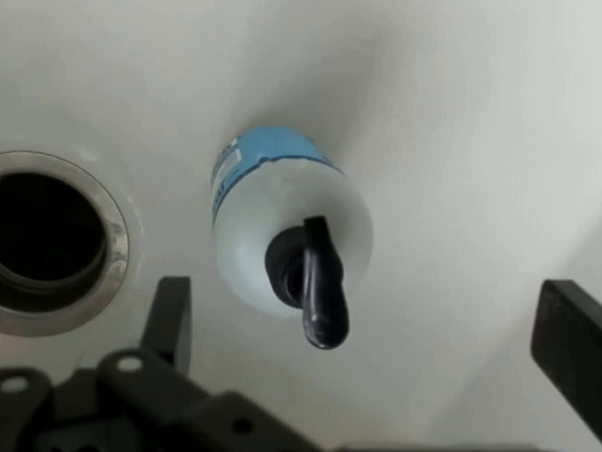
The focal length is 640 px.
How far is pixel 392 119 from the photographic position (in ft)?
1.21

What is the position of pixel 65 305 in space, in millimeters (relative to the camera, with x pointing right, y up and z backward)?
(-144, -49, -381)

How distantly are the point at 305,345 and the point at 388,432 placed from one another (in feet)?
0.28

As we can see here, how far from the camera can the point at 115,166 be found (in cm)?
35.1

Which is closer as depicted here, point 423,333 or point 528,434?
point 528,434

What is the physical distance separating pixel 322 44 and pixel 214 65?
59 mm

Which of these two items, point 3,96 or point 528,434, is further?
point 528,434

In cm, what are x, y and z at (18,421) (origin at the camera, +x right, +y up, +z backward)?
(-4.3, -3.0, -9.4)

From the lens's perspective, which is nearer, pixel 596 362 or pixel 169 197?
pixel 596 362

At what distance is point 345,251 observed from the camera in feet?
0.82

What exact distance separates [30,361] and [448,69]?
298mm

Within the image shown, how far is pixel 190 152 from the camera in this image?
0.36 metres

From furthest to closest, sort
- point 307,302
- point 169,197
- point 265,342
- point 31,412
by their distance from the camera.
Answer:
1. point 265,342
2. point 169,197
3. point 307,302
4. point 31,412

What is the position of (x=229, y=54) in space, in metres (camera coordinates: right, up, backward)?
(-0.038, 0.091, -0.341)

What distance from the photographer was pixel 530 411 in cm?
38.5

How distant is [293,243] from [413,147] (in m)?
0.17

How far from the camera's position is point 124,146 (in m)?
0.35

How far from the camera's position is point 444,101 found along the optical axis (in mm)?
370

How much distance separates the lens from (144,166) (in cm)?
35.4

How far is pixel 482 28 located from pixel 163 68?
17.3cm

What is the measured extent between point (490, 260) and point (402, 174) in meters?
0.08

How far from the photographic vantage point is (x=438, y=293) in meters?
0.41

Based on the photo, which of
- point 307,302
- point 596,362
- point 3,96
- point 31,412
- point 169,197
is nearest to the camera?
point 31,412
